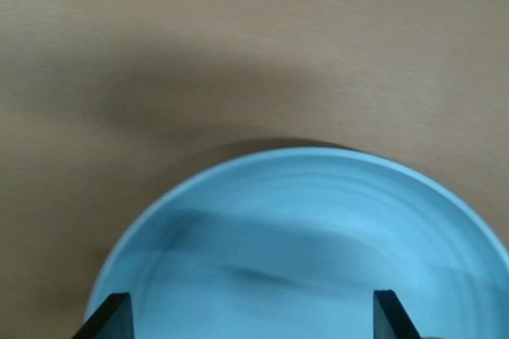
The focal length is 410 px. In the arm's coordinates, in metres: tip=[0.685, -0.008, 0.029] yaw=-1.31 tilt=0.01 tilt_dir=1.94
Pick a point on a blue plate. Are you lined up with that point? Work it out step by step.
Blue plate: pixel (272, 247)
Spot straight below the gripper: (258, 265)
Gap right in the image ≈ 0.006 m
Gap up in the image ≈ 0.009 m
Image right, in the arm's axes = (cos(yaw), sin(yaw)) = (cos(-1.31), sin(-1.31)) = (0.258, -0.966)
Image up, in the arm's axes = (-sin(yaw), cos(yaw)) = (0.966, 0.258)
Move = gap right × image right + gap up × image up = 0.006 × (0.258, -0.966) + 0.009 × (0.966, 0.258) = (0.010, -0.003) m
Target = tip + move = (0.685, -0.008) + (0.010, -0.003) = (0.695, -0.011) m
Distance to move = √(0.010² + (-0.003)²) = 0.010 m
Lined up (within 0.02 m)? 0.010 < 0.02, so yes
